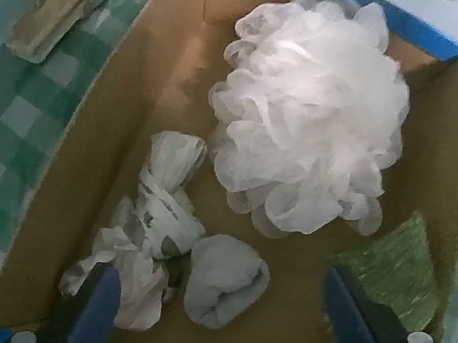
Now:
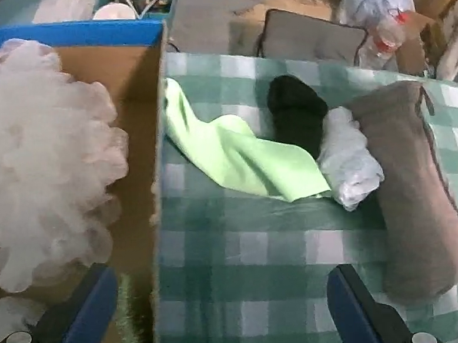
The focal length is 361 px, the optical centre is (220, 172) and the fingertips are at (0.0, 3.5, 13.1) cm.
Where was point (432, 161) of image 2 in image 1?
out of view
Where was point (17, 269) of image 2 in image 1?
[306, 213]
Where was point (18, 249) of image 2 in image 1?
[312, 192]
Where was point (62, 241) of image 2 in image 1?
[361, 199]
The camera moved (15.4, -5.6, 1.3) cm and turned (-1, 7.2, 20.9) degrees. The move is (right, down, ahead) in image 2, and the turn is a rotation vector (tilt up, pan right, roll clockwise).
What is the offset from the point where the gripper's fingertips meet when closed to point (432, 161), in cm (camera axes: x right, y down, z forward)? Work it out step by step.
In image 1: out of view, so can't triangulate
Estimated depth: about 29.8 cm
Right of the camera: about 20.0 cm
Down from the camera: about -1.1 cm
From the fingertips = (right, down, depth) - fingertips = (20.0, -1.1, 29.8) - (0.0, 3.5, 13.1) = (20.0, -4.6, 16.7) cm
Between the fingers? no
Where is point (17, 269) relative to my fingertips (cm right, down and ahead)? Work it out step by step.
In image 1: (306, 213)
Lens distortion: too large to triangulate
Estimated depth: about 19.1 cm
Right of the camera: about -12.4 cm
Down from the camera: about 6.0 cm
From the fingertips = (right, down, depth) - fingertips = (-12.4, 6.0, 19.1) - (0.0, 3.5, 13.1) = (-12.4, 2.5, 6.0) cm
Between the fingers? no
